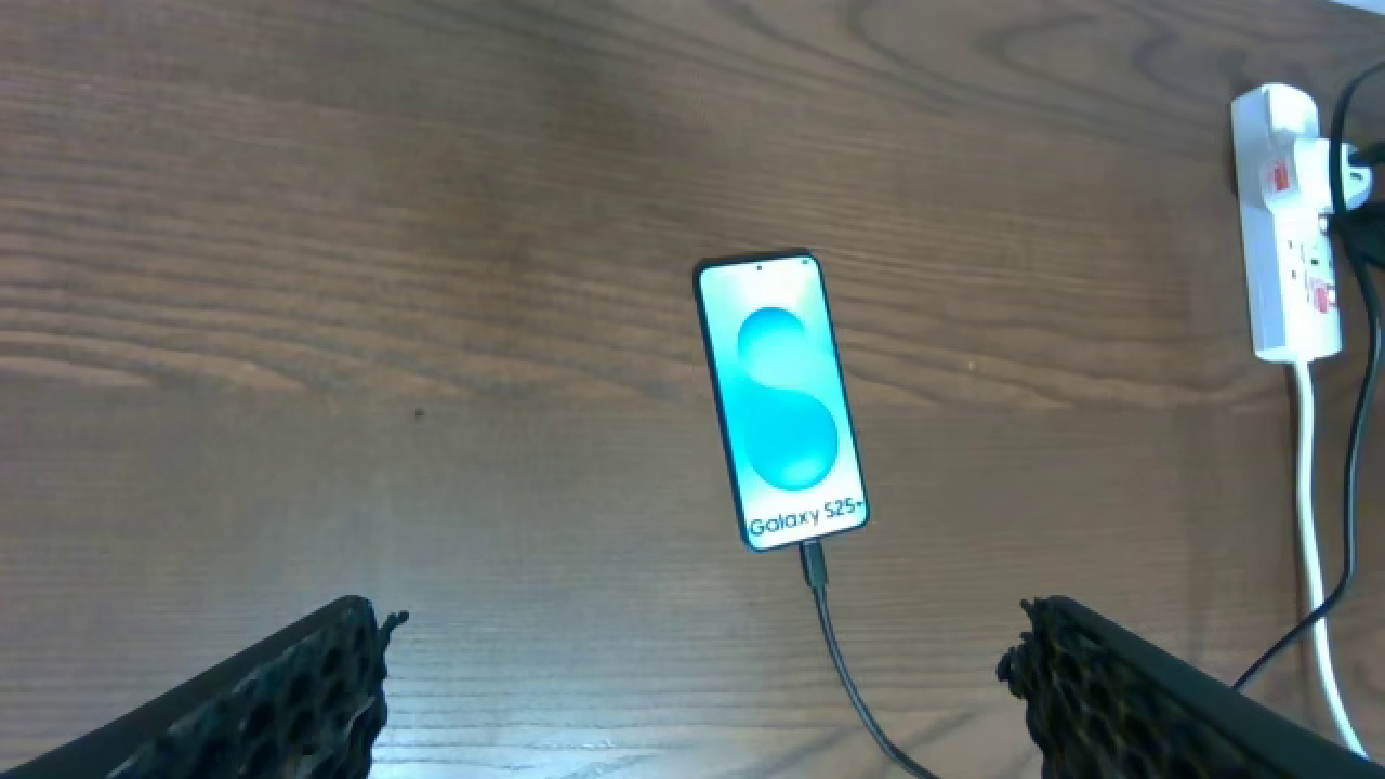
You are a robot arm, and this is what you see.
Operator: Would the claim 'the white adapter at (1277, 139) sits to the left of the phone from the camera's view' be accurate?
A: yes B: no
Robot: B: no
Operator: If someone who confuses left with right were asked to point at the object on the left here, which would they point at, the phone or the white adapter?
A: the phone B: the white adapter
Robot: B: the white adapter
Operator: Which of the phone or the white adapter sits with a smaller gap to the image's lower border?
A: the phone B: the white adapter
Robot: A: the phone
